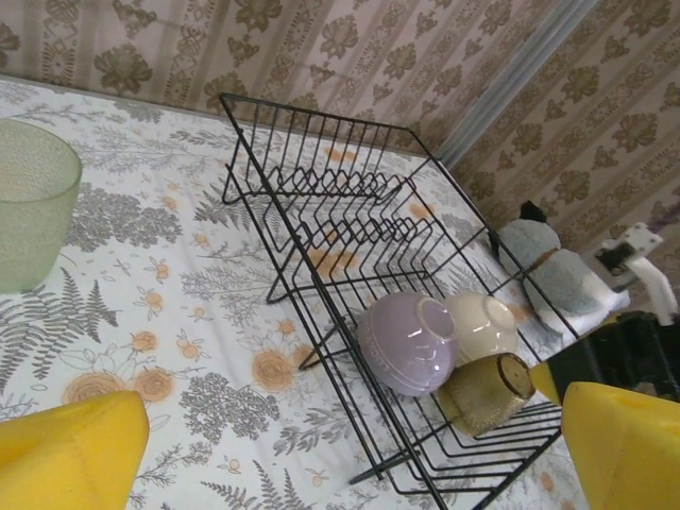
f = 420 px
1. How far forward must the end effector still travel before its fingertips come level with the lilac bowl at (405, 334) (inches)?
10.3 inches
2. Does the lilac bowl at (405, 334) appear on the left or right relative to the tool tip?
Right
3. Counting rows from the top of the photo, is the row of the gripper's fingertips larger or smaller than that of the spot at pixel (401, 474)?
Smaller
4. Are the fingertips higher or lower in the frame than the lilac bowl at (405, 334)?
Lower
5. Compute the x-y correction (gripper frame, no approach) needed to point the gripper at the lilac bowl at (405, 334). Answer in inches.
Right 2.3 inches, down 6.9 inches
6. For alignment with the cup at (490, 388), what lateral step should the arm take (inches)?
Right 5.6 inches
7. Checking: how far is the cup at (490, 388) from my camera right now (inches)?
16.0 inches
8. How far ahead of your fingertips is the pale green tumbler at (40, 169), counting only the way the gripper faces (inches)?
9.1 inches
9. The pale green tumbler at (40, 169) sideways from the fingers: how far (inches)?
Left 8.9 inches
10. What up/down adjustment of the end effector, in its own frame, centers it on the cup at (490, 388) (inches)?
Down 8.8 inches
